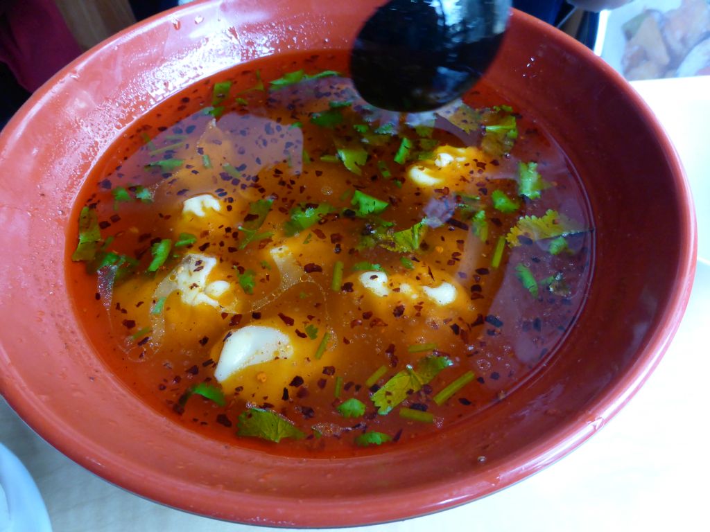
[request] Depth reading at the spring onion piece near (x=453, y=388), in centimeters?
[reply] 21.8
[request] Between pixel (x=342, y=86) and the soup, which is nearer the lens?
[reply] soup
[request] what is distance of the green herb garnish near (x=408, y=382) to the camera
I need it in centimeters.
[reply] 22.0
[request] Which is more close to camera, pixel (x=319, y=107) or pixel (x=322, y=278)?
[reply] pixel (x=322, y=278)
